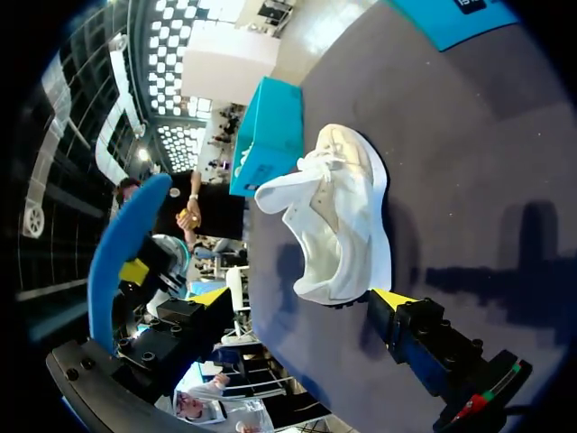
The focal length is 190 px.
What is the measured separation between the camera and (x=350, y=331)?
0.282m

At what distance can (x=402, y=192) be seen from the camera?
0.225 metres

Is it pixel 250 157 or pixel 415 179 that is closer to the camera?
pixel 415 179

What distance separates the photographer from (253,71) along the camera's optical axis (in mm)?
4025

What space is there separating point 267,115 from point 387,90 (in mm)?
323

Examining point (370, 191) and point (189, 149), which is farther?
point (189, 149)

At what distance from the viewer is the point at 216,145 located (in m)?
6.539

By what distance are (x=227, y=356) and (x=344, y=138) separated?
3188 mm

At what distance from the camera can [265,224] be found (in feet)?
2.352

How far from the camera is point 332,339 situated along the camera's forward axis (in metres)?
0.320

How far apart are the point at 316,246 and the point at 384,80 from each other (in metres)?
0.306

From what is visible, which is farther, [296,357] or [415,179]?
[296,357]

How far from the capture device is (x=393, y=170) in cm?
23.8

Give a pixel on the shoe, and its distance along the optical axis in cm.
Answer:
[343, 225], 20.6 cm

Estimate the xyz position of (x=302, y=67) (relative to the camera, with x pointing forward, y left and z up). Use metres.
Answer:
(2.566, -0.022, 2.763)

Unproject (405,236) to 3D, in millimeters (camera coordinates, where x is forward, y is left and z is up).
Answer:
(218, -134, -19)

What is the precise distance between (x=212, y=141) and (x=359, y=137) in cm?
776.4

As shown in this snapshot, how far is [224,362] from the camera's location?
2.210m
